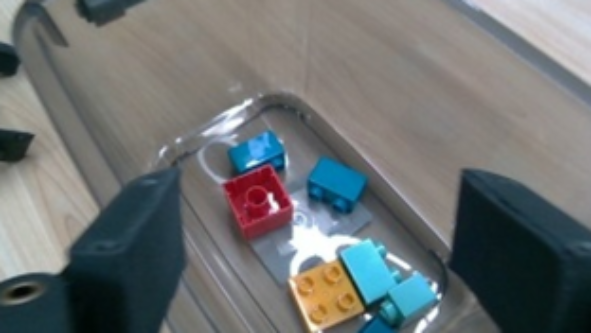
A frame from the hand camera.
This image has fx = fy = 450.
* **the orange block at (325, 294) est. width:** 30 mm
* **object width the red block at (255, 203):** 35 mm
